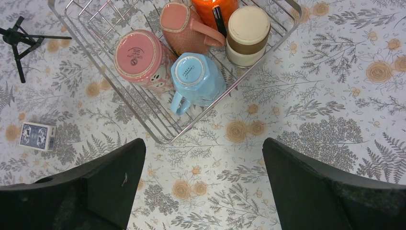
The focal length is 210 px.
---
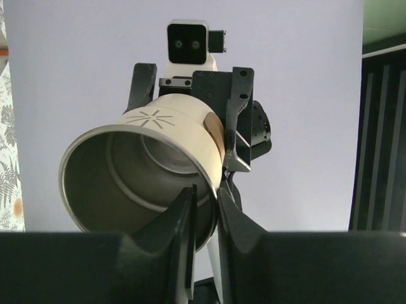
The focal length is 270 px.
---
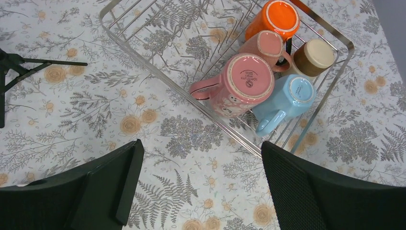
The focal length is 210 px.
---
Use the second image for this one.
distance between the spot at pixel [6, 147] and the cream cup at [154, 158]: 21.3 inches
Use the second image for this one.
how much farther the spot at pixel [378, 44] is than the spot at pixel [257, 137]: 72.3 inches
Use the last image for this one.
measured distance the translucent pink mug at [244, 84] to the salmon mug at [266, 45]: 3.6 inches
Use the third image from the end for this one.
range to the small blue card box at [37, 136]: 20.4 inches
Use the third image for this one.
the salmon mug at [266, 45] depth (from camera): 14.0 inches
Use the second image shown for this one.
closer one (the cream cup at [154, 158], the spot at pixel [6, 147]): The cream cup at [154, 158]
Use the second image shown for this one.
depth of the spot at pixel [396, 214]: 82.8 inches
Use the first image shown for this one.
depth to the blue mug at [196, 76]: 12.1 inches
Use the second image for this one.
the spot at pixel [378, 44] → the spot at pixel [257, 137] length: 96.0 inches
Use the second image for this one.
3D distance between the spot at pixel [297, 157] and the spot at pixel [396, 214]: 72.1 inches
